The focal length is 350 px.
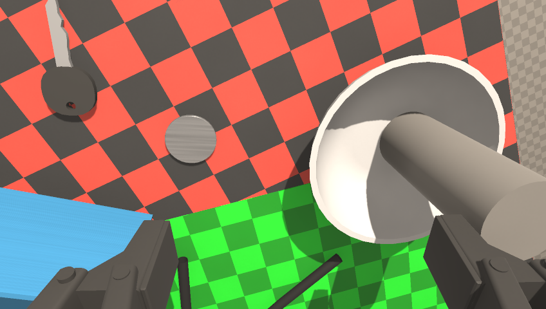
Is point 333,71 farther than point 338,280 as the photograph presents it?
No

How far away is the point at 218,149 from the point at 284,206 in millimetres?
50

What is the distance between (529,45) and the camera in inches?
32.97

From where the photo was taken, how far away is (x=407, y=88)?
0.566 ft

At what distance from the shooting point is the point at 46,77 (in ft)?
0.498

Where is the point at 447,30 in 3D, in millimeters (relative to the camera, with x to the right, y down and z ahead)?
(85, -61, 171)

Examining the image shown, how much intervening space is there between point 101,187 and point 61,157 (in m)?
0.023

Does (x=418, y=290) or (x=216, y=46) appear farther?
(x=418, y=290)

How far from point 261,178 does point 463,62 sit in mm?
109

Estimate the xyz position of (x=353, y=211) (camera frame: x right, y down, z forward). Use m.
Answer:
(0.042, 0.030, 0.184)

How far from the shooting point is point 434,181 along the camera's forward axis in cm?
13.6

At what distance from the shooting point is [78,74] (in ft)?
0.503

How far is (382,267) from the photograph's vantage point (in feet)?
0.738

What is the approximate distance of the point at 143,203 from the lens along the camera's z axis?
0.185m

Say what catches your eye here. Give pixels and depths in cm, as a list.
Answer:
- cylinder [470,182]: 12.0 cm
- bowl [360,126]: 18.0 cm
- coin [190,138]: 17.3 cm
- key [65,74]: 15.2 cm

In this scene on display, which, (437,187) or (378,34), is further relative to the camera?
(378,34)

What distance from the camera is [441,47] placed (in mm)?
174

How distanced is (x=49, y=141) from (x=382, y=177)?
0.559 ft
